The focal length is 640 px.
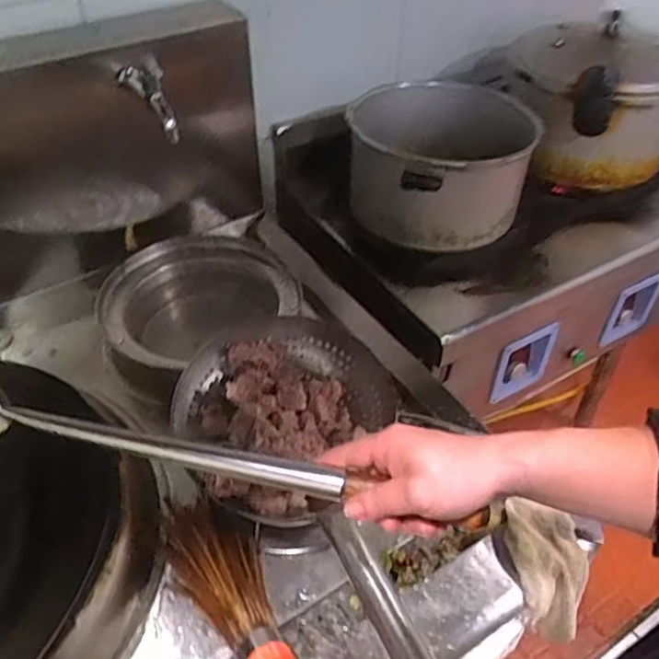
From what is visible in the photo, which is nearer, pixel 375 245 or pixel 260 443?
pixel 260 443

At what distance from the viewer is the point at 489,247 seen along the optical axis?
1143mm

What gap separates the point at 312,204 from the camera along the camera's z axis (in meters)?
1.349

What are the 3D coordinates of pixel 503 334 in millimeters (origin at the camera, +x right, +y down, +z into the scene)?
(312, 9, 1148)

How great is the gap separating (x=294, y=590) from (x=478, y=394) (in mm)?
671

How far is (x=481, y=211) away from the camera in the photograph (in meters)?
1.074

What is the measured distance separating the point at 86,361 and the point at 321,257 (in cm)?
44.1

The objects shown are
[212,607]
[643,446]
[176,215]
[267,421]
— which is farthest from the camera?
[176,215]

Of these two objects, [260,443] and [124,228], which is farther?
[124,228]

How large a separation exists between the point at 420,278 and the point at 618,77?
0.530 meters

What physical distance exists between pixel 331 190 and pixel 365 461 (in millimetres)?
949

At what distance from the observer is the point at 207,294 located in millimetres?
1109

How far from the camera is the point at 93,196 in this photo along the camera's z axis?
1.046 meters

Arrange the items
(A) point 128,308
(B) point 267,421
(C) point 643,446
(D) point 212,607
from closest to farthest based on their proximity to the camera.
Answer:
(C) point 643,446 → (D) point 212,607 → (B) point 267,421 → (A) point 128,308

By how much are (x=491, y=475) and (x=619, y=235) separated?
3.285 feet

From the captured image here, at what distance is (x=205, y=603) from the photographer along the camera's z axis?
2.231 ft

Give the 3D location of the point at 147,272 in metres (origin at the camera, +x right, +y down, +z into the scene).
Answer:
(-0.307, -0.096, 1.083)

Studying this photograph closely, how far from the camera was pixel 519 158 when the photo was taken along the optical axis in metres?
1.038

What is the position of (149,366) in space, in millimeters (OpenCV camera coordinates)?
(-260, 54, 927)

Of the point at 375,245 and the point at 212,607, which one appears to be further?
the point at 375,245

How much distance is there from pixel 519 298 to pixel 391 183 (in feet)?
0.965

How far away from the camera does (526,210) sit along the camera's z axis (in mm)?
1230

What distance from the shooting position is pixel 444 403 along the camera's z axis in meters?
0.910
